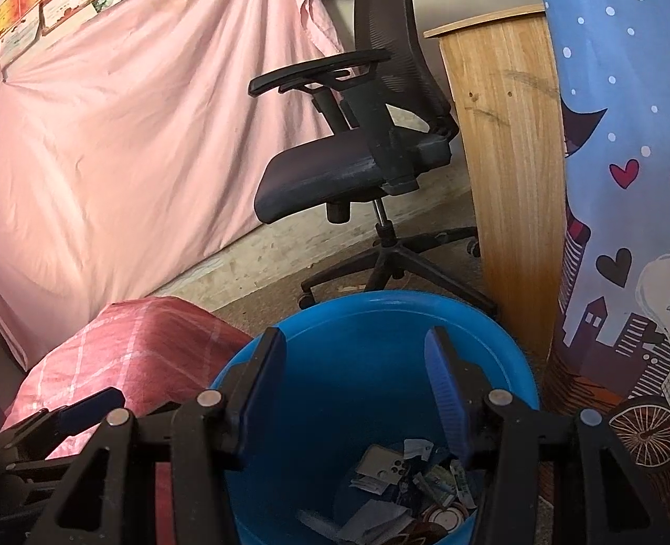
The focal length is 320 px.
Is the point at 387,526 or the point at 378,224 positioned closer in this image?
the point at 387,526

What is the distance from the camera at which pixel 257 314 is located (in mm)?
1170

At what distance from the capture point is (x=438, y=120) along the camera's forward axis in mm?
613

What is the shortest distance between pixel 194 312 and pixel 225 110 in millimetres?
817

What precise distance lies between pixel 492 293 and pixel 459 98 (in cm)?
44.7

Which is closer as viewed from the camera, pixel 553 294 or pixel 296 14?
pixel 553 294

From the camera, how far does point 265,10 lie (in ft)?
2.666

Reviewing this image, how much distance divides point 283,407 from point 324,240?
104.0 centimetres

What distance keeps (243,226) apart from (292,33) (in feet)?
2.347

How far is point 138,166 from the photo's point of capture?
935 millimetres

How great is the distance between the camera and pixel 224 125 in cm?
95.7

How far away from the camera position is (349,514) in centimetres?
32.8

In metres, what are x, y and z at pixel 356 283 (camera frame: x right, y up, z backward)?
(0.073, -0.038, -1.096)

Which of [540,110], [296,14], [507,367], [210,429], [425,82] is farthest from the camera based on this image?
[296,14]

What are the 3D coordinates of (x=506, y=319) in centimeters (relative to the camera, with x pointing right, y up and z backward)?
(40.6, -11.6, -68.5)

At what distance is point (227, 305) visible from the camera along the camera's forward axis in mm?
1298

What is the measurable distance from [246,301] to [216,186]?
478 millimetres

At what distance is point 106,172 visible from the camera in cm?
89.9

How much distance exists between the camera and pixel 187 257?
3.674 feet

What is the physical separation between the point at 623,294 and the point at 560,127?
30.4cm

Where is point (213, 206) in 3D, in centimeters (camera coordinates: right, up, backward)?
(-42.7, 22.8, -105.9)

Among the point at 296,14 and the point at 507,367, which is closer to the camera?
the point at 507,367

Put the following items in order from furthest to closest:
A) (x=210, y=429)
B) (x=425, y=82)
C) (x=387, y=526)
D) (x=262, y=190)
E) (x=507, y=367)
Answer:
1. (x=262, y=190)
2. (x=425, y=82)
3. (x=387, y=526)
4. (x=507, y=367)
5. (x=210, y=429)
